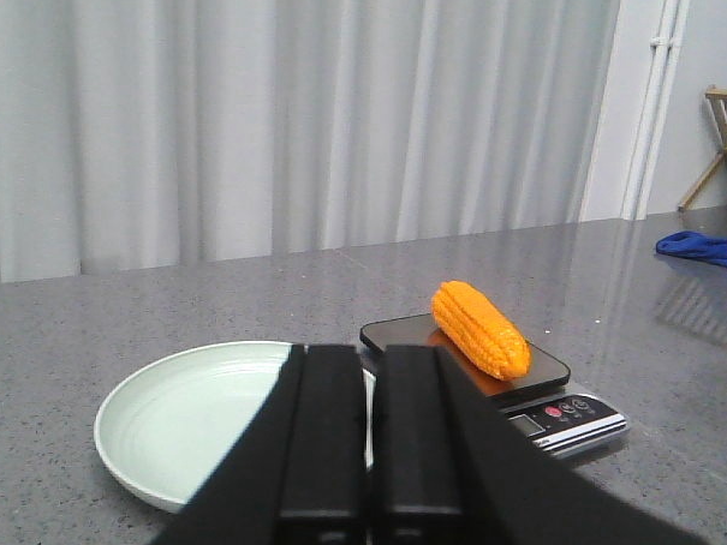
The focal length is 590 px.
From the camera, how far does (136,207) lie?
72.3cm

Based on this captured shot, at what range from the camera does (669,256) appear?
0.940 m

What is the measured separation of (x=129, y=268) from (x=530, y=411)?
52.7cm

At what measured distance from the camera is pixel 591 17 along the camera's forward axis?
1017mm

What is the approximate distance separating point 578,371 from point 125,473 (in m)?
0.391

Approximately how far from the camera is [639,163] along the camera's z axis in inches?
45.44

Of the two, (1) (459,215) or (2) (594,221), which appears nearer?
(1) (459,215)

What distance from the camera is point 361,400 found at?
0.321 feet

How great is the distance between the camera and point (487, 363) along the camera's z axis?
44.6cm

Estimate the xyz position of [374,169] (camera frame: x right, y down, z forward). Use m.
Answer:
(0.016, -0.152, 0.863)

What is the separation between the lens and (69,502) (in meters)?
0.356

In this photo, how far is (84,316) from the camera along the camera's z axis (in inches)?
23.75

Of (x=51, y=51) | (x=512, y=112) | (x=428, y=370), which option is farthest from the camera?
(x=512, y=112)

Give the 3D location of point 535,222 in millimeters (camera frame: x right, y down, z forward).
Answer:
(322, -94, 1100)

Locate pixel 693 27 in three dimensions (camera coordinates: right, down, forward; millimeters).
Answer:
(639, -476, 1124)

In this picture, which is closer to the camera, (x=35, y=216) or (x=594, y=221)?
(x=35, y=216)

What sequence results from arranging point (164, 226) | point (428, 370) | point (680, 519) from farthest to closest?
point (164, 226) > point (680, 519) > point (428, 370)

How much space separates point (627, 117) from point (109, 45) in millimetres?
922

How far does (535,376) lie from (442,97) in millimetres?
569

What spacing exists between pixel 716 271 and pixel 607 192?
33.1 centimetres

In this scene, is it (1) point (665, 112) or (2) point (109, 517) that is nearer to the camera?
(2) point (109, 517)

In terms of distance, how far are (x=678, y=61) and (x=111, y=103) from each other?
1025 millimetres

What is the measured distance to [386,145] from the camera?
852 millimetres
